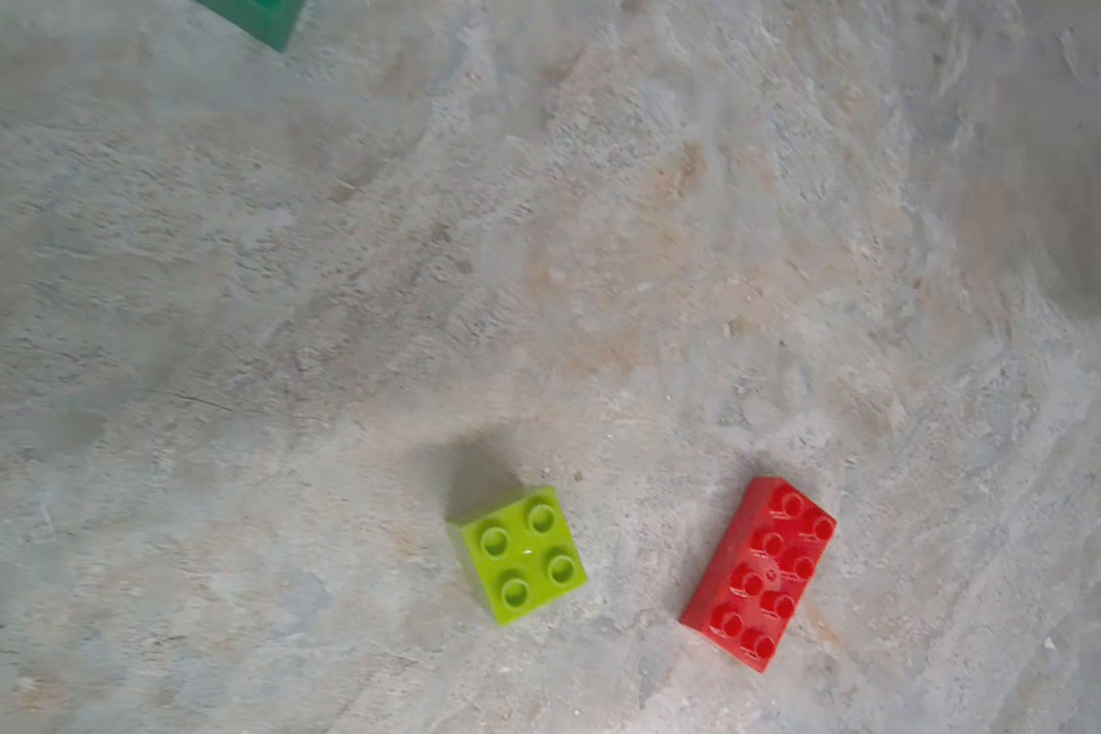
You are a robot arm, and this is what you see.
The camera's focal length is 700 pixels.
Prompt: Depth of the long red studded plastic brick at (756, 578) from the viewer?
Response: Looking through the camera, the long red studded plastic brick at (756, 578) is about 10.1 in away.

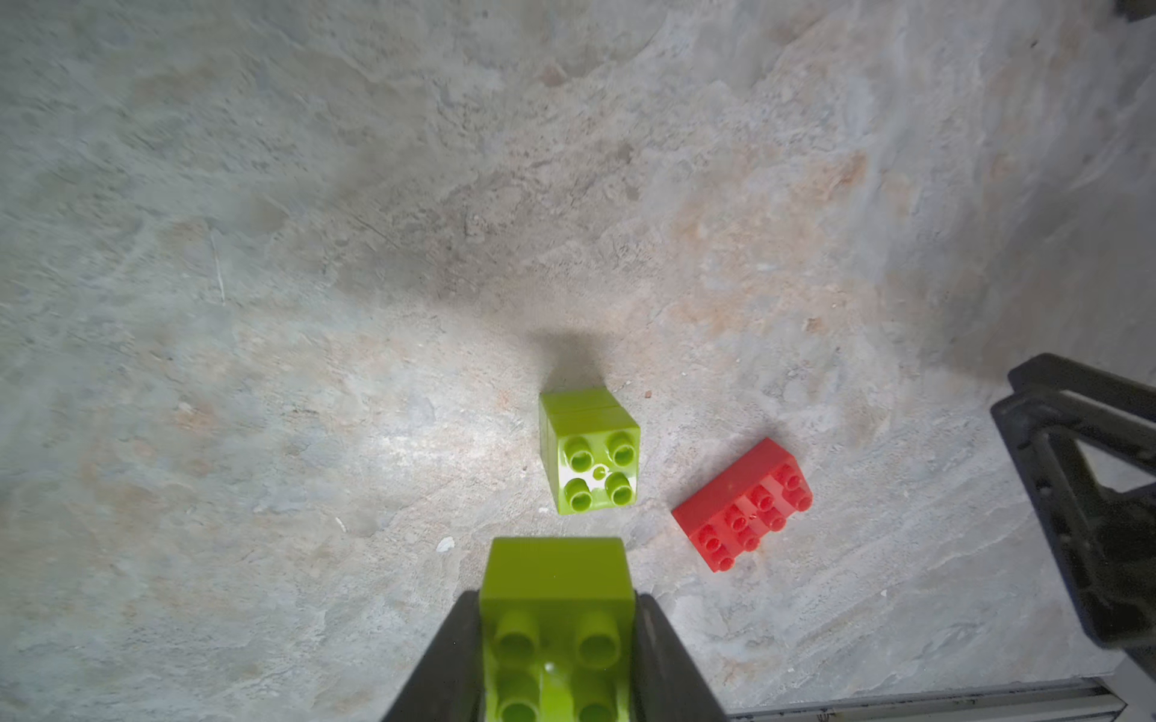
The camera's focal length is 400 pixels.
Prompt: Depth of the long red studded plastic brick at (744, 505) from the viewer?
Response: Looking through the camera, the long red studded plastic brick at (744, 505) is about 7.8 in away.

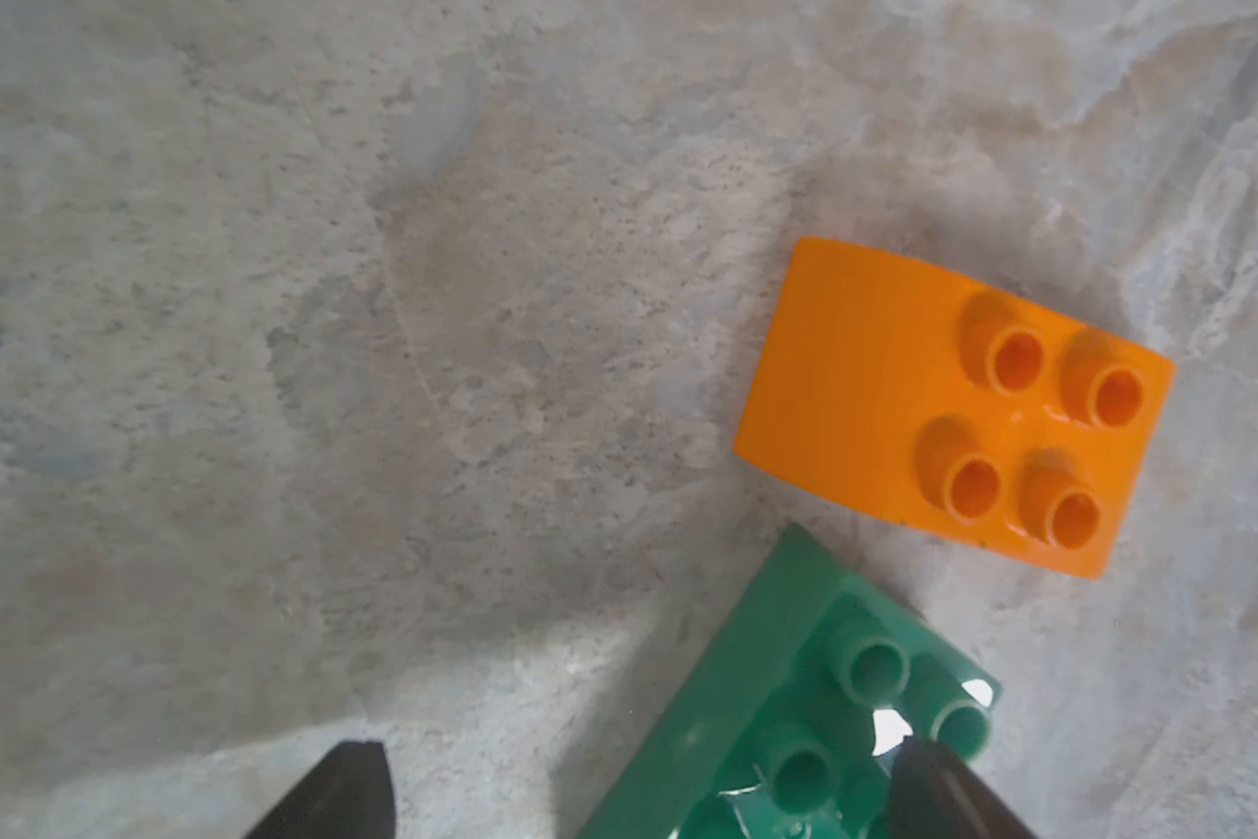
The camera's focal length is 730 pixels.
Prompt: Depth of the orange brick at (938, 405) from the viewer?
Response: Looking through the camera, the orange brick at (938, 405) is about 3.6 in away.

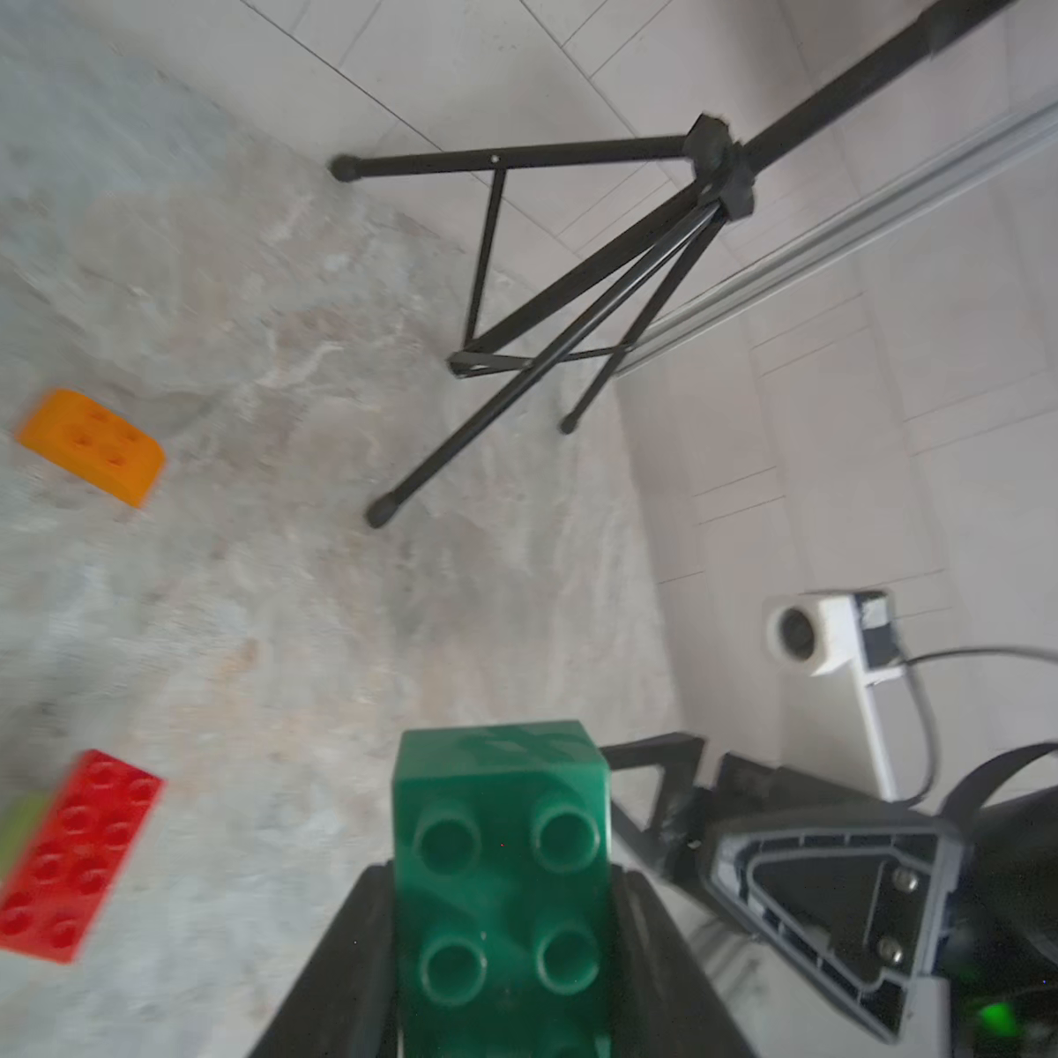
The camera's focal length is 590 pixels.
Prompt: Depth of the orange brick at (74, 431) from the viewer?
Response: Looking through the camera, the orange brick at (74, 431) is about 11.6 in away.

